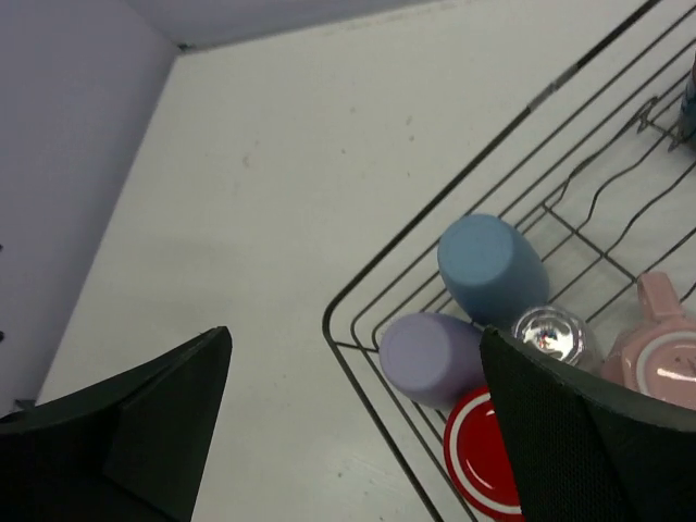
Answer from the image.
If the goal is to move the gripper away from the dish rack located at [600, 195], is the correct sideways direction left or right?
Left.
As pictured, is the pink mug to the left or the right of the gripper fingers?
Right.
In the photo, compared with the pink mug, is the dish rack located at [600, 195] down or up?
Up.
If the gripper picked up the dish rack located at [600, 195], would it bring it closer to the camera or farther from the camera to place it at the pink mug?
Closer.
